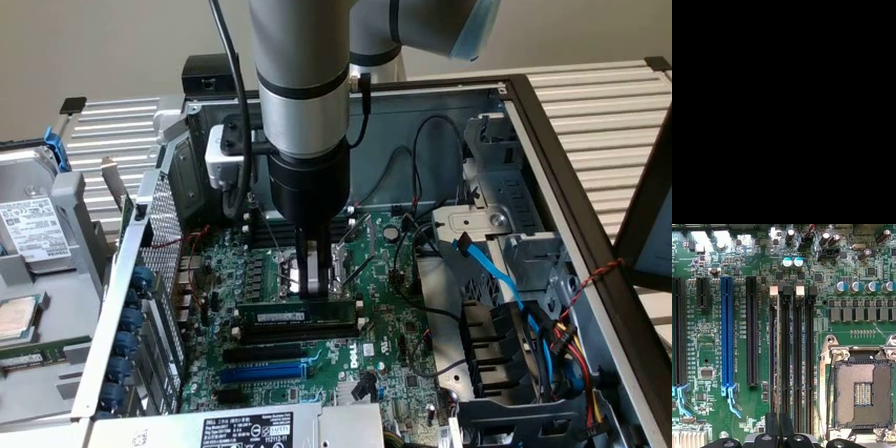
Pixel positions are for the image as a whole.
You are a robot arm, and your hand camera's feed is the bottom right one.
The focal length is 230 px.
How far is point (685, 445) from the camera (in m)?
0.192
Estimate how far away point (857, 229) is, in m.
0.192
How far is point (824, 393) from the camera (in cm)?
19.8
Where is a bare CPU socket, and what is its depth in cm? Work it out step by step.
Pixel: (863, 393)
Edge pixels: (863, 362), (863, 427)
Apparent size = 427 - 362 = 65 px
Real size ~ 5.7 cm
Depth = focal length * real size / apparent size = 230 * 5.7 / 65 = 20.2 cm
